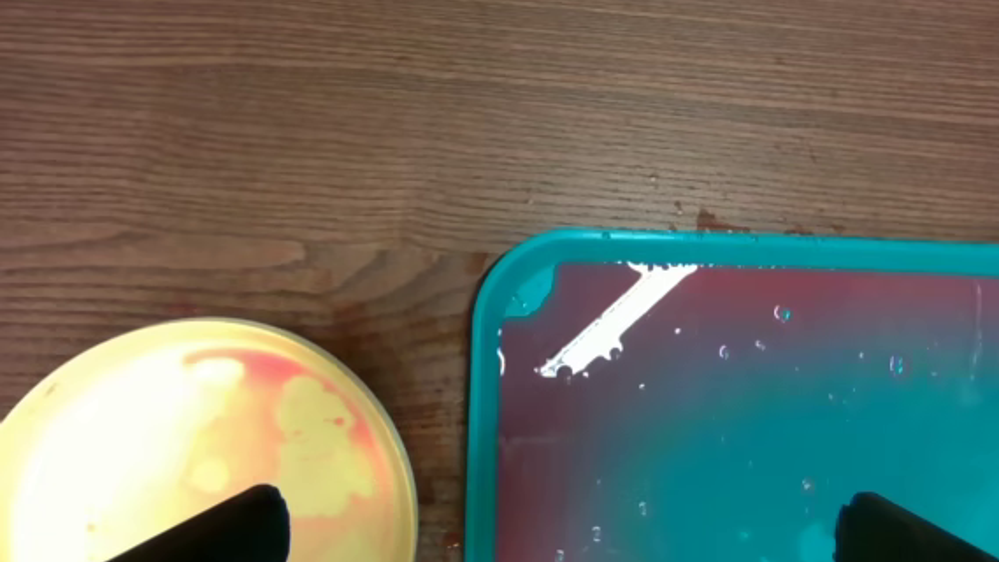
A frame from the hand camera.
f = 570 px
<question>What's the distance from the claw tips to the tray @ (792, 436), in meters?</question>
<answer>0.241 meters</answer>
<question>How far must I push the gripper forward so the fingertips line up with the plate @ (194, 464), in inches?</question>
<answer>5.5 inches</answer>
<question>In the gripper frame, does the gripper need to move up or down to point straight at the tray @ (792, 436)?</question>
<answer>down</answer>
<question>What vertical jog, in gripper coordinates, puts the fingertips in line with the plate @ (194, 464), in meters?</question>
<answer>0.109 meters down</answer>
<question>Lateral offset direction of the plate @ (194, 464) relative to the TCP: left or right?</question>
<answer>left</answer>
